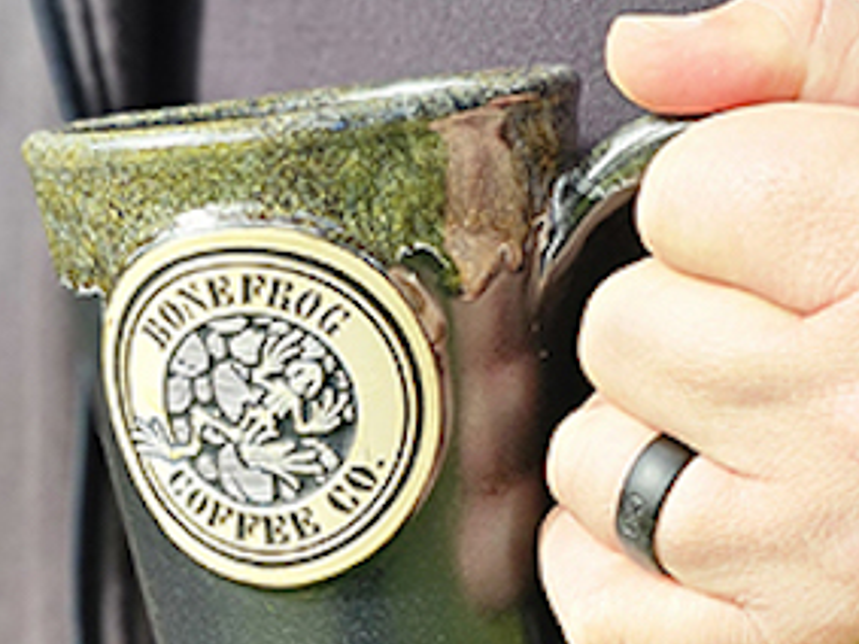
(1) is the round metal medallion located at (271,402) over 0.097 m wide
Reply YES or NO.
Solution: NO
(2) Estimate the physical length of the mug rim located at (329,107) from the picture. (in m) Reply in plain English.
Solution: Roughly 0.085 m at its longest.
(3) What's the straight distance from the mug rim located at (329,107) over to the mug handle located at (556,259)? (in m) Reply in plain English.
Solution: Straight line: 0.049 m.
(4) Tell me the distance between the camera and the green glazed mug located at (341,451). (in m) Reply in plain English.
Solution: That's 0.506 m.
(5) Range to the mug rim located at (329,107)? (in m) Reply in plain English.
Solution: That's 0.491 m.
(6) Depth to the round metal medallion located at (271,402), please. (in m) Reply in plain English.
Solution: It's roughly 0.502 m from the lens.
